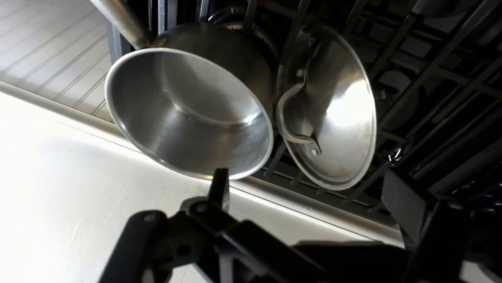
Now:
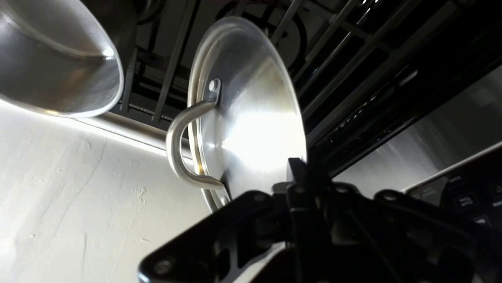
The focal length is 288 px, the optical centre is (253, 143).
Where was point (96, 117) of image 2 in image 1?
hidden
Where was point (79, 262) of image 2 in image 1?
out of view
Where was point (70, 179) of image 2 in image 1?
hidden
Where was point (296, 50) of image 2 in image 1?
[418, 110]
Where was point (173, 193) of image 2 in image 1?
hidden
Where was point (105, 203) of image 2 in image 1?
hidden
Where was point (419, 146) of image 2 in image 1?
out of view
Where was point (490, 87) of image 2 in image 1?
out of view
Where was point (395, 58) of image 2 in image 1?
out of view
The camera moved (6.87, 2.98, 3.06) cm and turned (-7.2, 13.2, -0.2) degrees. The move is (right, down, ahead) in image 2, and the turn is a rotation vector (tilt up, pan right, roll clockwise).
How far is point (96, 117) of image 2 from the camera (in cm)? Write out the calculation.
Same point in image 1: hidden, so can't triangulate
Depth ≈ 52.1 cm
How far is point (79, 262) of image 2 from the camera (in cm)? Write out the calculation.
Same point in image 1: out of view, so can't triangulate
Depth ≈ 41.9 cm
